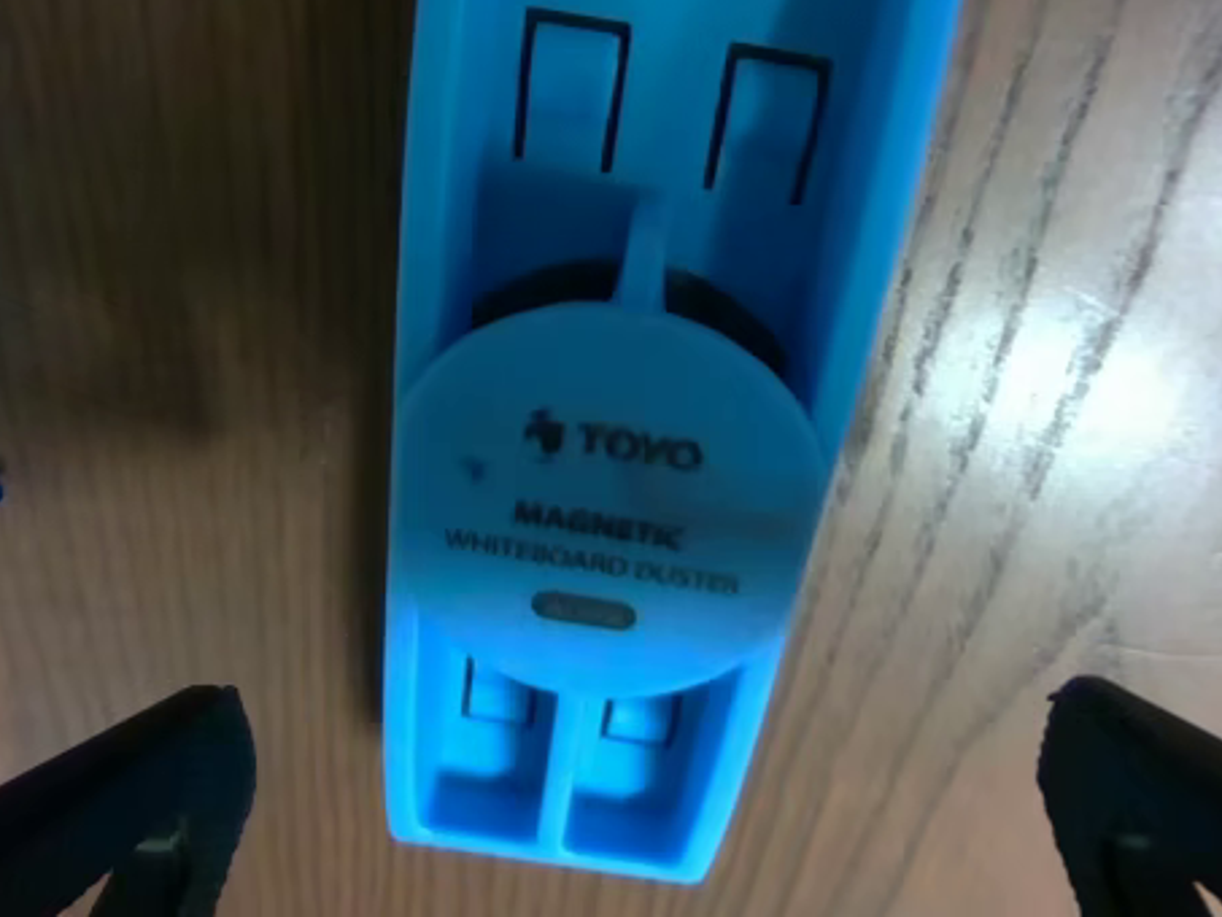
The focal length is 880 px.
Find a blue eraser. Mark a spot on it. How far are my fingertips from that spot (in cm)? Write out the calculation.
Where the fingertips would meet: pixel (634, 749), depth ≈ 9.5 cm
Blue eraser: pixel (678, 93), depth ≈ 9.8 cm
Ahead = object depth − fingertip depth = 9.8 − 9.5 = 0.3 cm
Right of the fingertips ≈ 0.5 cm
Down from the fingertips ≈ -7.2 cm
Total distance = √(ahead² + right² + down²) = √(0.3² + 0.5² + (-7.2)²) = 7.2 cm
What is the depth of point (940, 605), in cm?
13.8
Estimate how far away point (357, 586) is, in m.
0.14
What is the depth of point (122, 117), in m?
0.11
